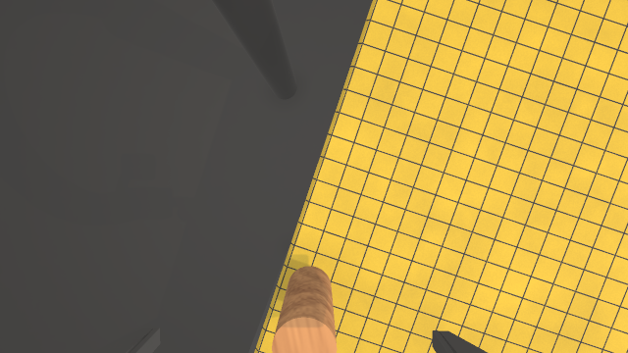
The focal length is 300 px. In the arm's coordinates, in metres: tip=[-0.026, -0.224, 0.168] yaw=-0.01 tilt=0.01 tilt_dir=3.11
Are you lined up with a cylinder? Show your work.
Cylinder: pixel (306, 315)
Where the gripper would land: (308, 246)
Gap right in the picture ≈ 0.002 m
Gap up in the picture ≈ -0.013 m
Picture right, in the arm's axes = (cos(yaw), sin(yaw)) = (cos(-0.01), sin(-0.01)) = (1.000, -0.010)
Picture up, in the arm's axes = (-sin(yaw), cos(yaw)) = (0.010, 1.000)
Move = gap right × picture right + gap up × picture up = 0.002 × (1.000, -0.010) + (-0.013) × (0.010, 1.000) = (0.002, -0.013) m
Goal = tip + move = (-0.026, -0.224) + (0.002, -0.013) = (-0.024, -0.237) m
Length of the move = √(0.002² + (-0.013)²) = 0.013 m
Lined up (within 0.02 m)? 0.013 < 0.02, so yes
